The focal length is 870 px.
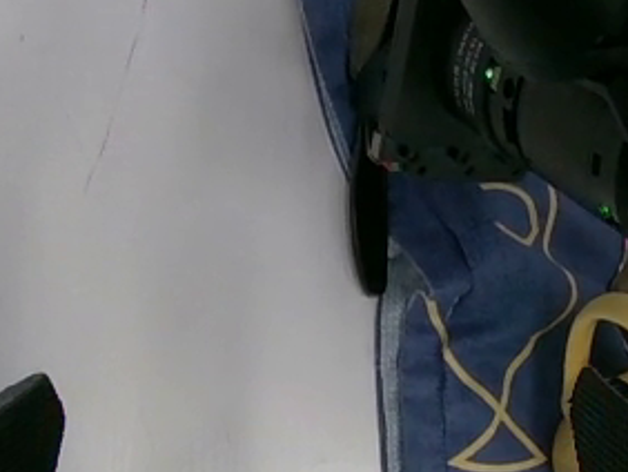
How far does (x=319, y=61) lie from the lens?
0.389 m

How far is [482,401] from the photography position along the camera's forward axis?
1.198 ft

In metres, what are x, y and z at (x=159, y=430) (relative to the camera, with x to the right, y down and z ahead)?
(-0.060, 0.076, 0.335)

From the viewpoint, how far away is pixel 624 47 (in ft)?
0.604

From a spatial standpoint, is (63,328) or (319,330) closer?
(63,328)

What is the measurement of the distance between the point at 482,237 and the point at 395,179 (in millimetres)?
45

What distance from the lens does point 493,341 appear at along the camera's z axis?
364mm

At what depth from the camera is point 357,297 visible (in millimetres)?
370

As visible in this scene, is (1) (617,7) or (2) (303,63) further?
(2) (303,63)

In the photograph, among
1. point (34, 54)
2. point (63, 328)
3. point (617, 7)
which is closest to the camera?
point (617, 7)

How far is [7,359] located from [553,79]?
228 mm

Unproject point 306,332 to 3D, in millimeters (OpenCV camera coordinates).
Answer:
(-3, 40, 360)

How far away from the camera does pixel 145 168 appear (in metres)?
0.361

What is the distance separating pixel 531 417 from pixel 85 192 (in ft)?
0.687

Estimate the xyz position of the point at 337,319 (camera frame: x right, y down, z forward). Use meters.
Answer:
(0.010, 0.035, 0.365)

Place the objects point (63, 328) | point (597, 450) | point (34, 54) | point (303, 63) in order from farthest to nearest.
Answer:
point (303, 63) > point (34, 54) > point (63, 328) > point (597, 450)

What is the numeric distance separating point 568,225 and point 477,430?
0.324 feet

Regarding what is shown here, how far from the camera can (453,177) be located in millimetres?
302

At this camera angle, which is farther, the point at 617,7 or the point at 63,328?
the point at 63,328

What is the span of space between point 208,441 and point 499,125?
172 millimetres

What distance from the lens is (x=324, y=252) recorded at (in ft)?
1.220

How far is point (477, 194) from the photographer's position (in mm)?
363

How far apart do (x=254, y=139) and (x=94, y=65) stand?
0.239 feet
